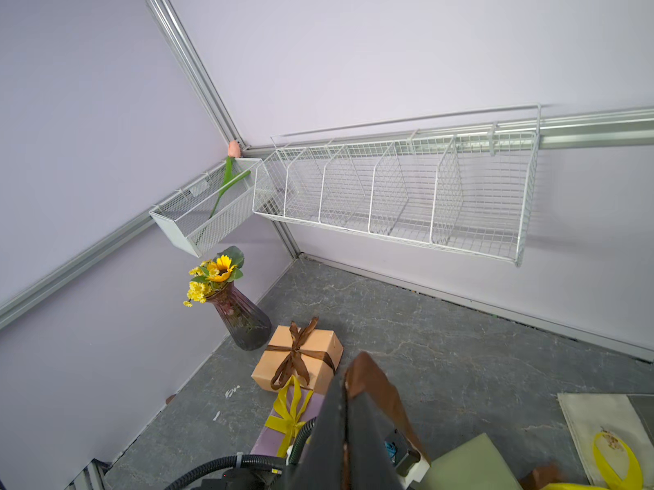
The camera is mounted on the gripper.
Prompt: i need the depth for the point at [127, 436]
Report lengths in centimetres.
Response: ~75.2 cm.

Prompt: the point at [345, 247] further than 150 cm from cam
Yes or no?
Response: No.

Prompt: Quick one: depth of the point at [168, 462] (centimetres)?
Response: ~63.7 cm.

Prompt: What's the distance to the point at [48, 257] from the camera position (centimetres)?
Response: ~60.1 cm.

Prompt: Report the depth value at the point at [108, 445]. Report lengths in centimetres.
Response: ~72.6 cm.

